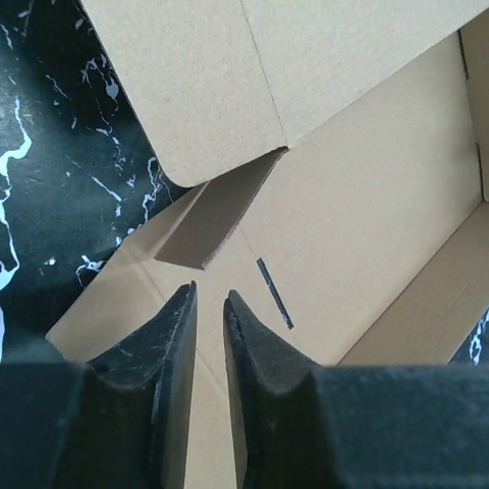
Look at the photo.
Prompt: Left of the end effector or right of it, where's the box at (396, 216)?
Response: right

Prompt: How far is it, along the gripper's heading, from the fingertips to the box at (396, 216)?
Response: 13.7cm

